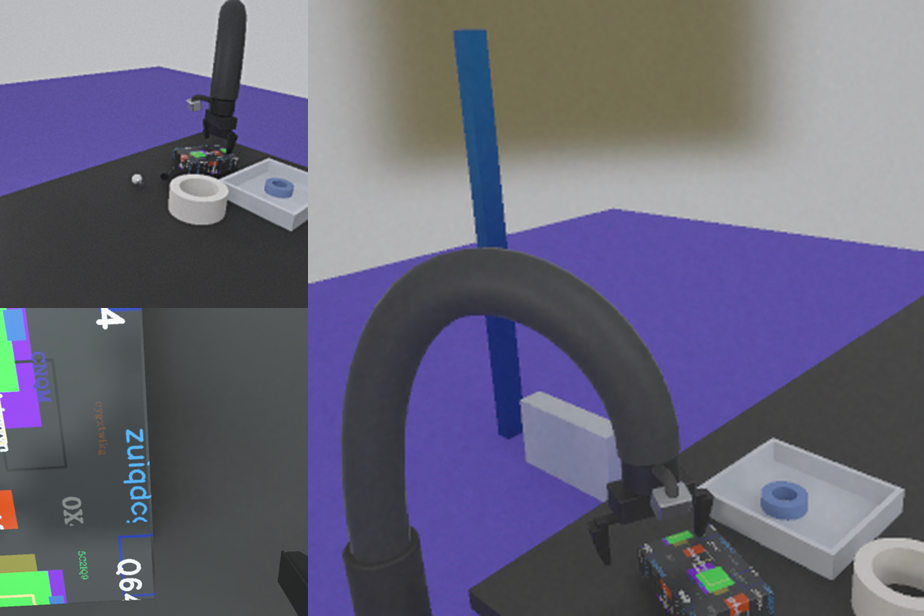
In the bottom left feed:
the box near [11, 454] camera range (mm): 99
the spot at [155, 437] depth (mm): 135
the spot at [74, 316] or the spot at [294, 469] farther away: spot at [294, 469]
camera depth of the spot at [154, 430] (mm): 134
